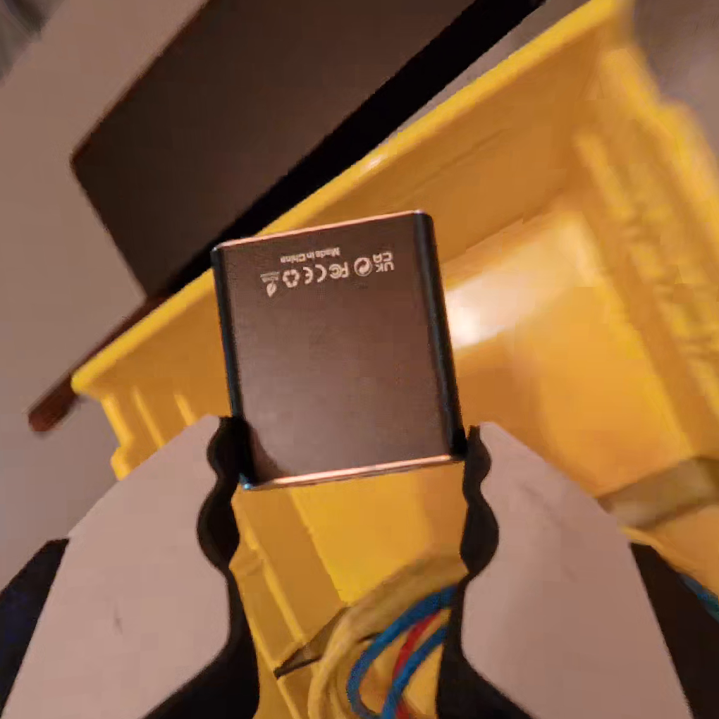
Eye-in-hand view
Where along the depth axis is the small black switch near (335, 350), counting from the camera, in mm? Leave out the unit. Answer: 132
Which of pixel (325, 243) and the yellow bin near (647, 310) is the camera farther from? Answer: yellow bin near (647, 310)
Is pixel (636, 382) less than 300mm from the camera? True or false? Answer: True
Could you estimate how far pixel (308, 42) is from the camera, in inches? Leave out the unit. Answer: 12.4
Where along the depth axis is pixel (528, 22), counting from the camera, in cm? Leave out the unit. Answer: 28.4
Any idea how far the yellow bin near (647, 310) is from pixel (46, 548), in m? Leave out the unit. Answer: 0.224
